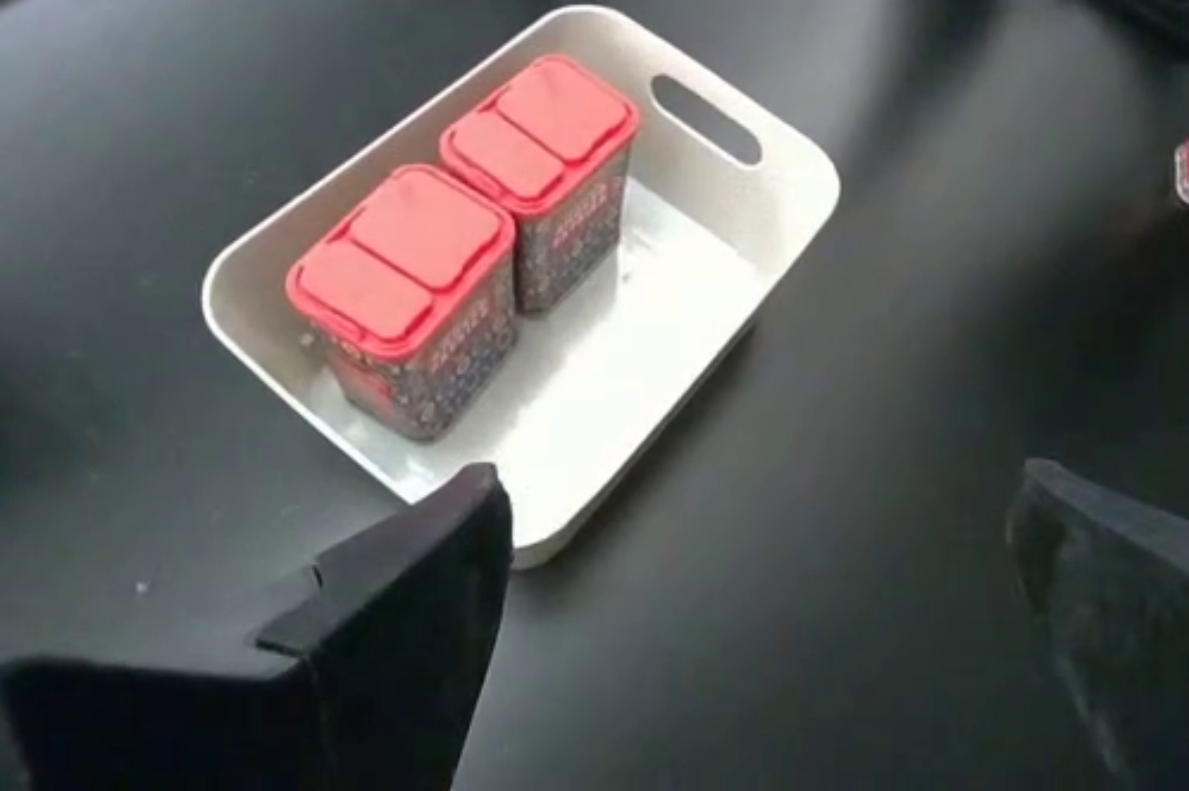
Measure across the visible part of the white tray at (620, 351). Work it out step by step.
Physical size ≈ 20.0 cm
Opposite edges: (348, 452), (681, 54)
Apparent size = √((681 - 348)² + (452 - 54)²) = 519 px
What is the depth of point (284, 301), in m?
0.262
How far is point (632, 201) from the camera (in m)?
0.365
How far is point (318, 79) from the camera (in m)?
0.370
